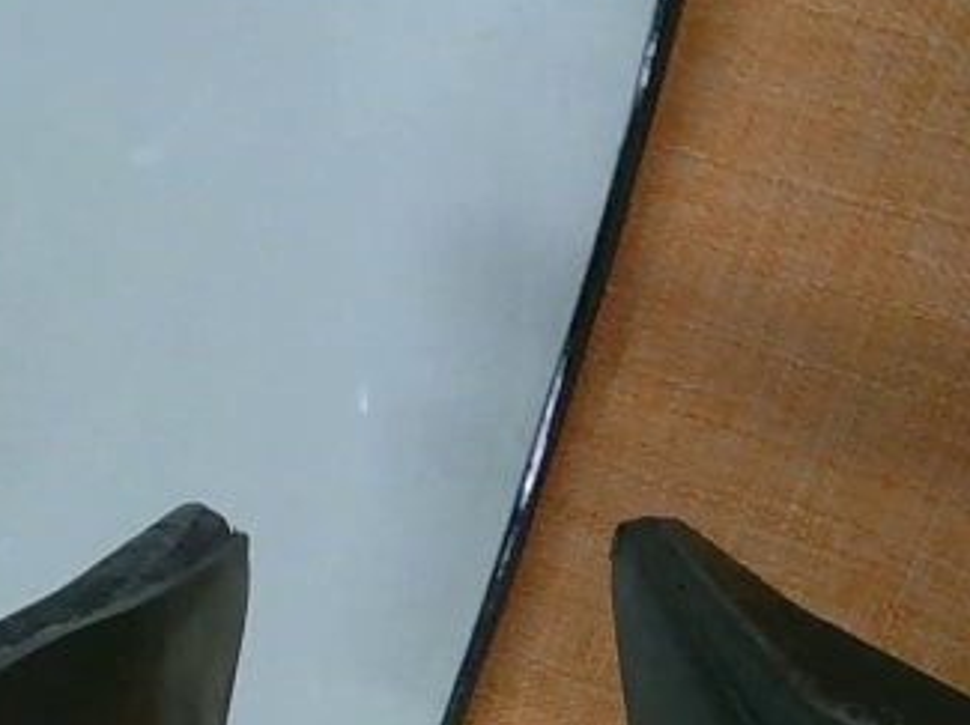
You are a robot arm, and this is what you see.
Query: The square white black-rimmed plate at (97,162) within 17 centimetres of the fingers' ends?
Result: Yes
